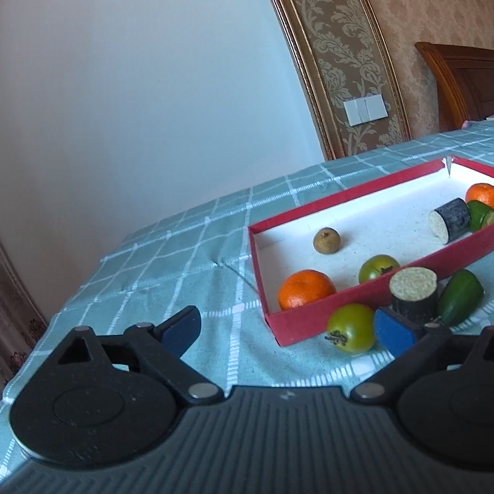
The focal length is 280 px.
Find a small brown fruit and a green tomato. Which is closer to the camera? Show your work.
Small brown fruit: pixel (326, 240), depth ≈ 28.8 cm
Green tomato: pixel (350, 328), depth ≈ 16.8 cm
Comparison: 16.8 < 28.8
Answer: green tomato
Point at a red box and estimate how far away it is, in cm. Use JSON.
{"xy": [365, 294], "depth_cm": 19.1}
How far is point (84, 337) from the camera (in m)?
0.08
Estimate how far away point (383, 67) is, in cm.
89.2
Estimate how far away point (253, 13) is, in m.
0.72
